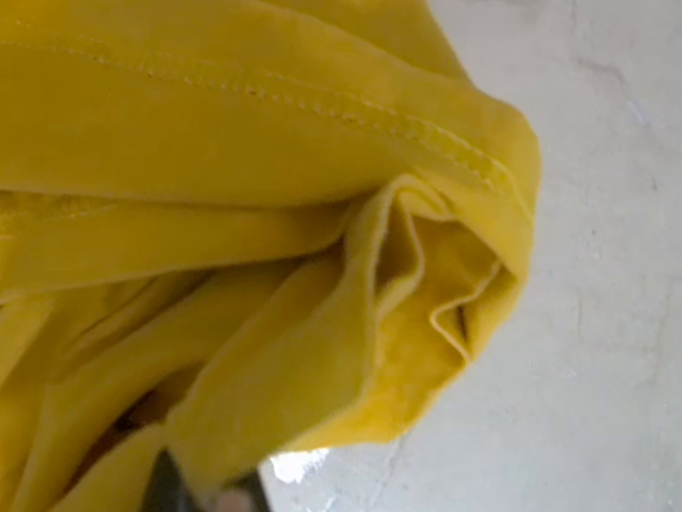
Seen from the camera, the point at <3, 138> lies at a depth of 0.15 metres.
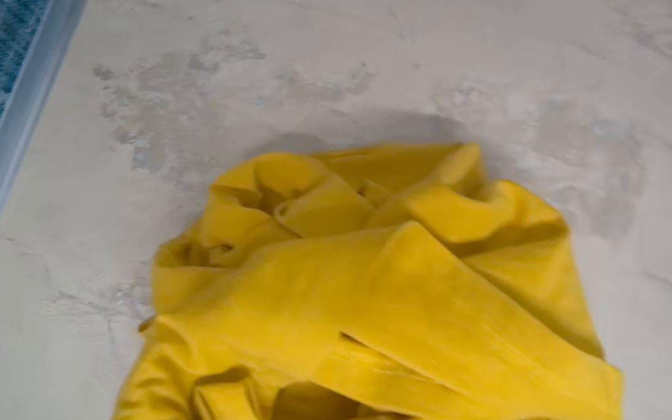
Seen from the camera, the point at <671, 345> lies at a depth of 0.26 metres.
